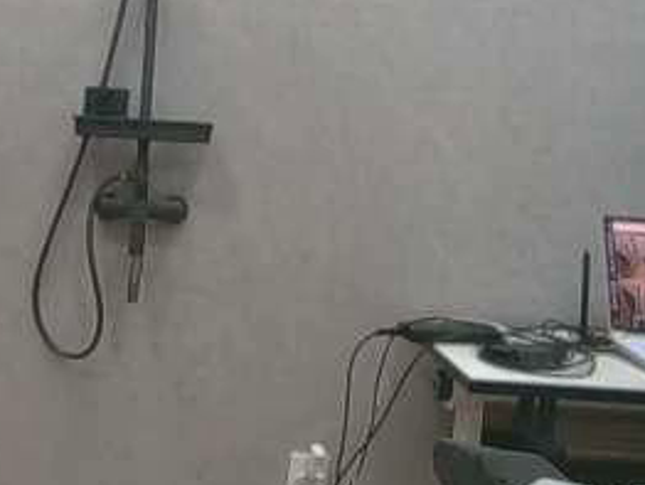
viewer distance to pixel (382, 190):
2.1 m
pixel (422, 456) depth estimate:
2.1 m
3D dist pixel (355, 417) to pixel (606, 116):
0.8 m
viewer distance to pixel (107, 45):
2.0 m
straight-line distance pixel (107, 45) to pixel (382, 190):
0.7 m
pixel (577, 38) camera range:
2.1 m
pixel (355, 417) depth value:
2.1 m
